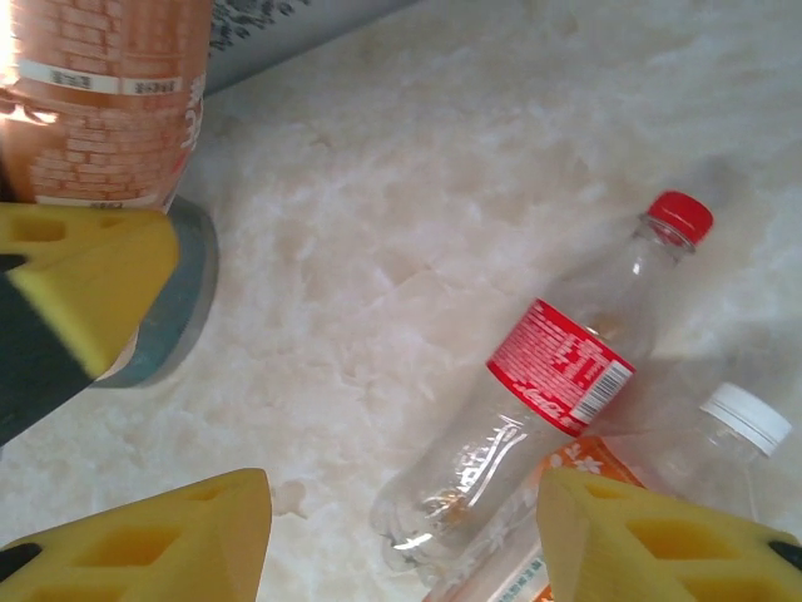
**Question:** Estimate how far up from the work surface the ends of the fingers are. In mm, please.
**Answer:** I'd estimate 214 mm.

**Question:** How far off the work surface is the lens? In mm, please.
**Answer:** It's 300 mm up.

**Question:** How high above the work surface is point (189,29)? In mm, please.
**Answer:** Its height is 252 mm.

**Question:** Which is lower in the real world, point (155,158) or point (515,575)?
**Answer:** Point (515,575) is lower.

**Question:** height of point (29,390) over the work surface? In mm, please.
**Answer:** Its height is 249 mm.

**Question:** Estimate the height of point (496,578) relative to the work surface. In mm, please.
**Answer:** Its height is 78 mm.

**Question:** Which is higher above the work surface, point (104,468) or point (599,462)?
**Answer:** It's point (599,462).

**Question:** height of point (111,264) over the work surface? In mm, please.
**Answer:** Its height is 245 mm.

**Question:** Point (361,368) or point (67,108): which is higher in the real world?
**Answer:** Point (67,108) is higher.

